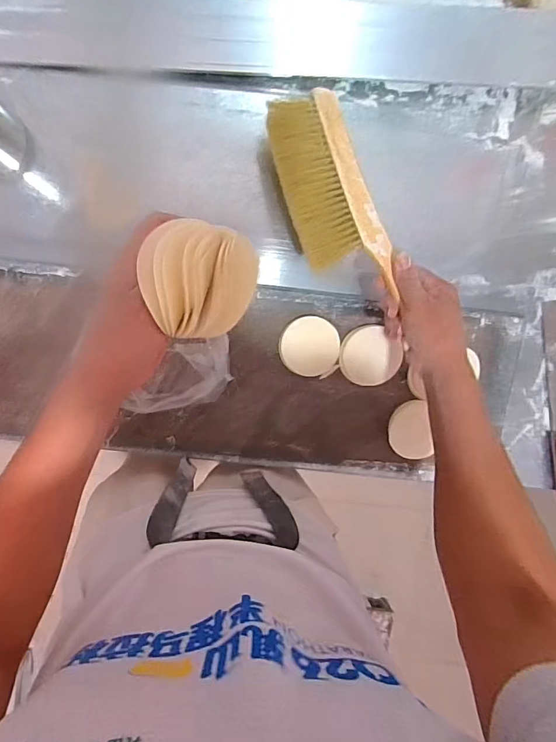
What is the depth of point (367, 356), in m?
0.618
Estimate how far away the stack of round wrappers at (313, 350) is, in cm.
62.9
